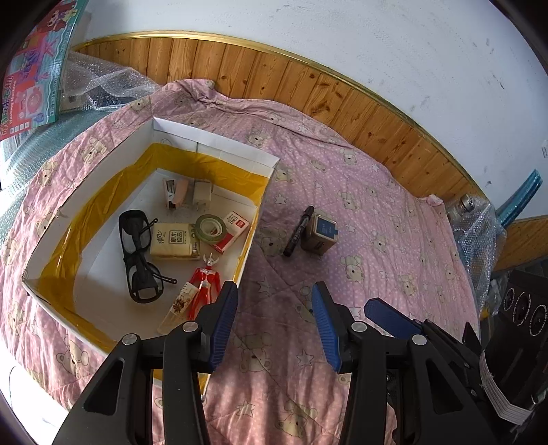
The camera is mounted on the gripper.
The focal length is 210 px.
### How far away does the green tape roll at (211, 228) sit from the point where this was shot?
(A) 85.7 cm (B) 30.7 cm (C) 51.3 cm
(B)

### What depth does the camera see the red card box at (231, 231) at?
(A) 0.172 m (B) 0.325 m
(B)

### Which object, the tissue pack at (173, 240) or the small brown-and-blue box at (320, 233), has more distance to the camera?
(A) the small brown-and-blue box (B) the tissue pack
(A)

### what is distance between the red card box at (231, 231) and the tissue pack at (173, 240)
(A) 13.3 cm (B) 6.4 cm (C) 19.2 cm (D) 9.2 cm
(D)

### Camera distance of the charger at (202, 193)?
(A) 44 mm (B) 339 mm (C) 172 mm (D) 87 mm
(B)

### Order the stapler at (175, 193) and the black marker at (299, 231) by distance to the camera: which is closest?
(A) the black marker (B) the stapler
(B)

